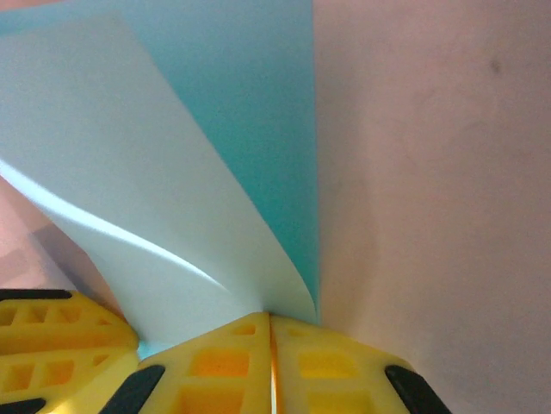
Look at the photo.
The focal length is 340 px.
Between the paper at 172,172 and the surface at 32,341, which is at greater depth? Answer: surface at 32,341
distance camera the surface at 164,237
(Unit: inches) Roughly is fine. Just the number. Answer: 4
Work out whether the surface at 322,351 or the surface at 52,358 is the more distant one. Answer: surface at 52,358
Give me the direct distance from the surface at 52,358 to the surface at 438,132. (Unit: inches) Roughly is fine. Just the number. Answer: 6
